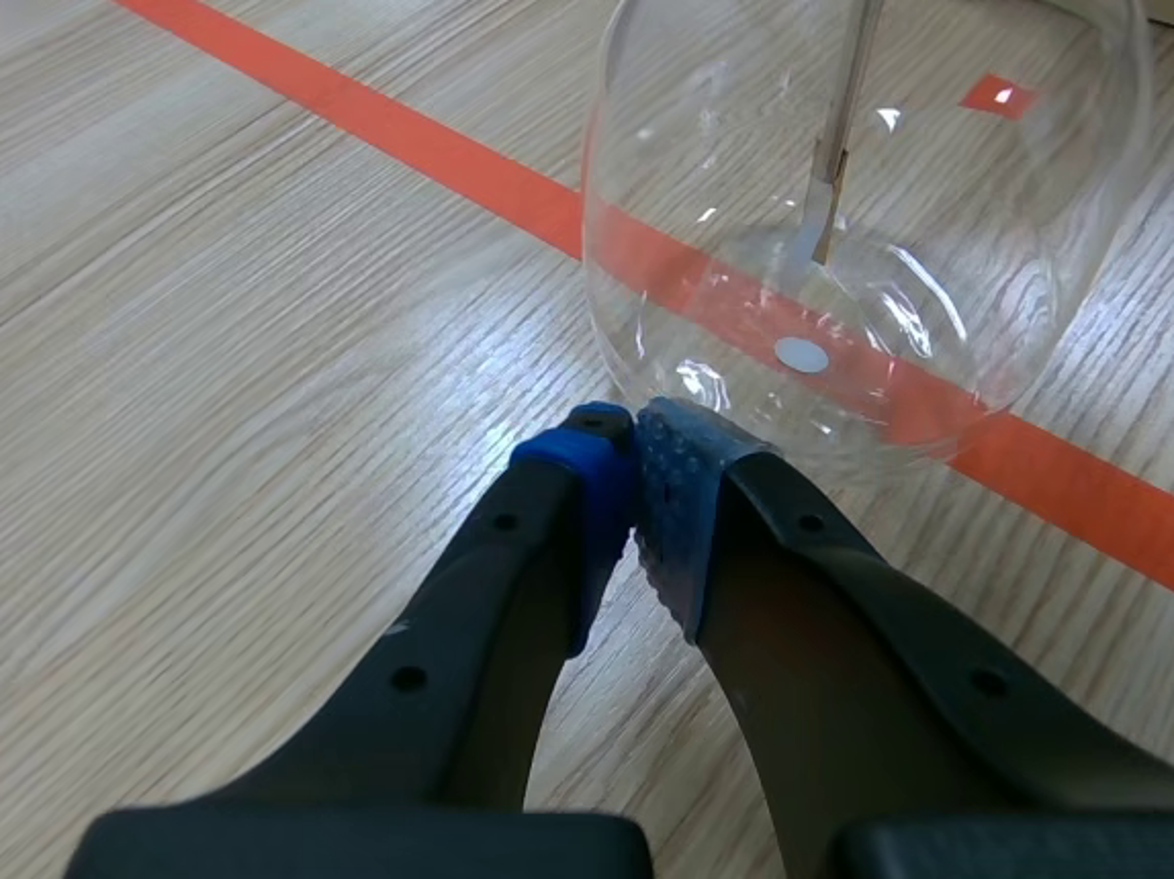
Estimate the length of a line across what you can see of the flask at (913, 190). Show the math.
True size: about 14.4 cm
Opposite edges: (583, 190), (1136, 190)
Size in the image = 1136 - 583 = 553 px
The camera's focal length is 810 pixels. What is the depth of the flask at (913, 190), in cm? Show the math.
Depth = focal length * true size / size in the image = 810 * 14.4 / 553 = 21.1 cm
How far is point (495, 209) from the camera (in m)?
0.226
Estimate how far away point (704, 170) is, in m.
0.225
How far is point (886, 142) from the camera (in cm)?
22.5
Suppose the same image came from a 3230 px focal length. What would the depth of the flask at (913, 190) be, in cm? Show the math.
Depth = focal length * true size / size in the image = 3230 * 14.4 / 553 = 84.1 cm
